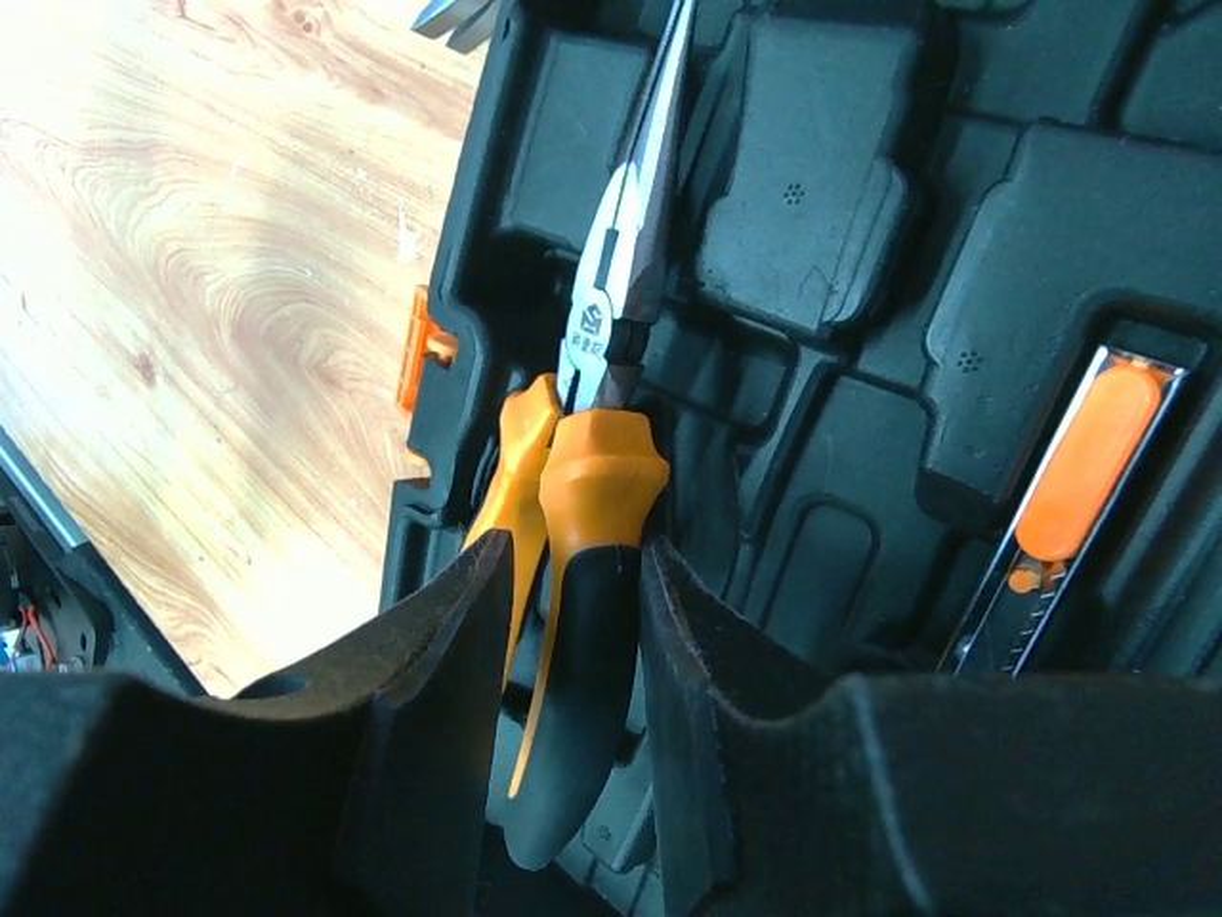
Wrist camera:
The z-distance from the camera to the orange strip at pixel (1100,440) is 3.9 inches.
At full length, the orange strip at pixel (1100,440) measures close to 1.2 inches.
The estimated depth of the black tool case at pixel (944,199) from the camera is 4.8 inches.
